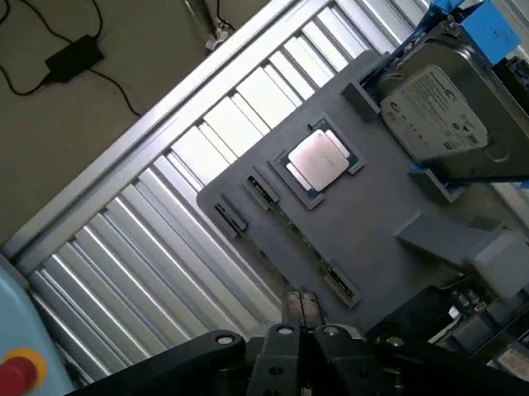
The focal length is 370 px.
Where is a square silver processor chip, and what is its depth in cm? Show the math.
Location: (319, 161)
Edges: (297, 178), (340, 141)
Apparent span = √((340 − 297)² + (178 − 141)²) = 57 px
Actual span ≈ 4.8 cm
Depth = focal length × actual span ÷ apparent span = 370 × 4.8 ÷ 57 = 31.2 cm
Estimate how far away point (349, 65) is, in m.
0.324
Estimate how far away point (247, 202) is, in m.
0.328
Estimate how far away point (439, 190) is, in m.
0.289
